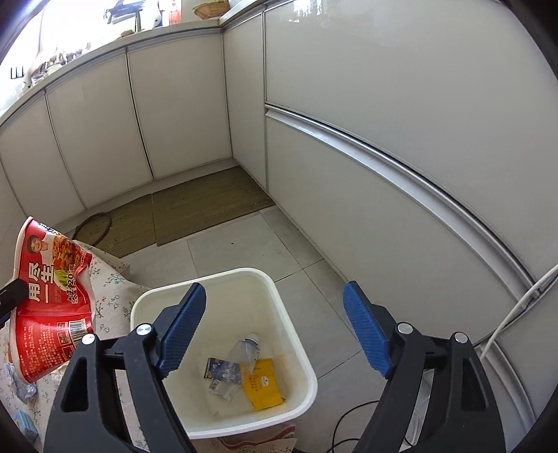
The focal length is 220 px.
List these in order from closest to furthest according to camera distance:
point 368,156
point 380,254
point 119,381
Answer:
point 119,381 → point 368,156 → point 380,254

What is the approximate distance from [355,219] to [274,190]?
36.0cm

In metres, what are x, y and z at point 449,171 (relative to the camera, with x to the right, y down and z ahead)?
(0.215, -0.073, 0.193)

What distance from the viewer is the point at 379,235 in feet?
1.145

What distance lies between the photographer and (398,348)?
6.2 cm

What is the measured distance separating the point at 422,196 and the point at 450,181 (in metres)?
0.052

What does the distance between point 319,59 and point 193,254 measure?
25.58 inches

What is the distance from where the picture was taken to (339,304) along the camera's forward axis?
53.9 centimetres

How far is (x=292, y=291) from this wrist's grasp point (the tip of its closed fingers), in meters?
0.468

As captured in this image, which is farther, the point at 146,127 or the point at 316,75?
the point at 146,127

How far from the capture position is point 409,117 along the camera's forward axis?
0.705ft

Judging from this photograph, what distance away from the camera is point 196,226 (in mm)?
767

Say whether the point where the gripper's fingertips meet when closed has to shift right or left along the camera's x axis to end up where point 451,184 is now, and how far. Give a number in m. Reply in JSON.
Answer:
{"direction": "right", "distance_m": 0.218}

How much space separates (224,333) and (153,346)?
0.389 metres

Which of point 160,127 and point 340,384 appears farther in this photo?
point 160,127

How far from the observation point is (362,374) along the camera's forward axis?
0.397m

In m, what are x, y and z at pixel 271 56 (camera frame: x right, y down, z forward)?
(-0.008, -0.444, 0.415)

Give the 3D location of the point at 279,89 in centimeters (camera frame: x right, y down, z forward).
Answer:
(1.3, -35.1, 45.2)

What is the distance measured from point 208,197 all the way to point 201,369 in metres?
0.687

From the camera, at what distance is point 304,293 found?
56.9 cm

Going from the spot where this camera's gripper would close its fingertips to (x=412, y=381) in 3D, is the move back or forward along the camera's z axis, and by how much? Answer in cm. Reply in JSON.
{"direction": "back", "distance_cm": 8.6}

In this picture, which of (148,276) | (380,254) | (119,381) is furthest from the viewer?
(148,276)

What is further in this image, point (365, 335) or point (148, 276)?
point (148, 276)

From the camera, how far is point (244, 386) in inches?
14.48

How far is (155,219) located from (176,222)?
0.363 ft

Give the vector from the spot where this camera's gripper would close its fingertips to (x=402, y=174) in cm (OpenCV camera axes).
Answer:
(18.6, -11.9, 13.6)

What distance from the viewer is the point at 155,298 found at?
11.01 inches
